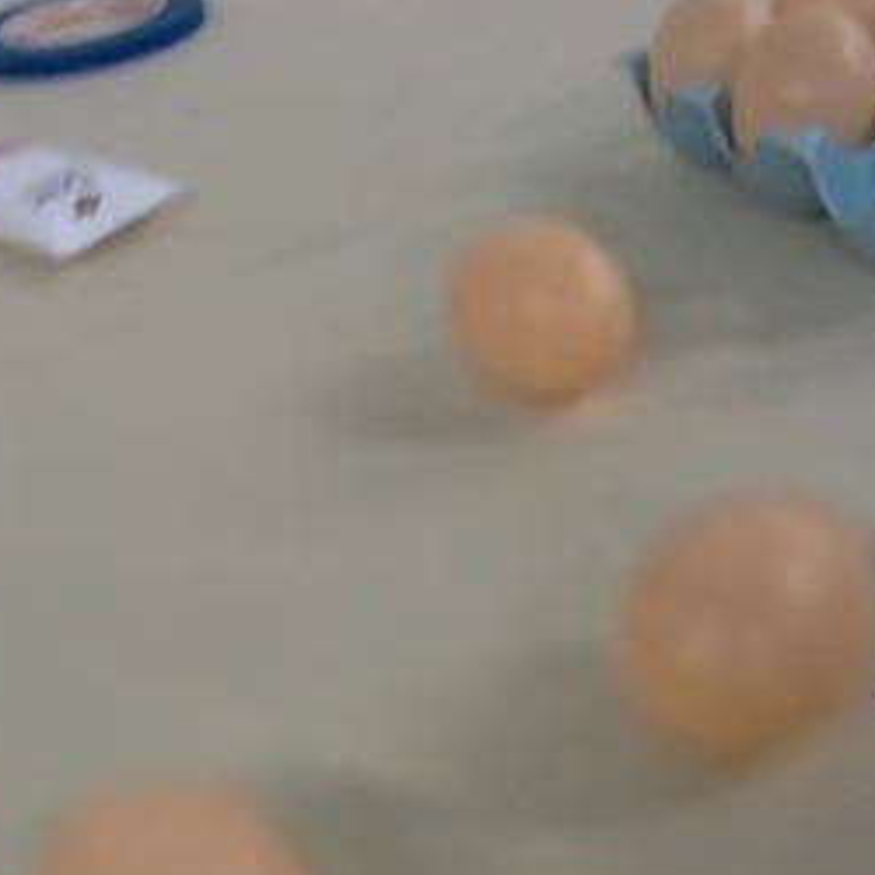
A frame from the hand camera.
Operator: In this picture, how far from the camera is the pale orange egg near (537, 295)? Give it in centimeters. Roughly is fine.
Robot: Roughly 30 centimeters.
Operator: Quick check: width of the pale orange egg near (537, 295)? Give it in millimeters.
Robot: Maybe 44 millimeters.
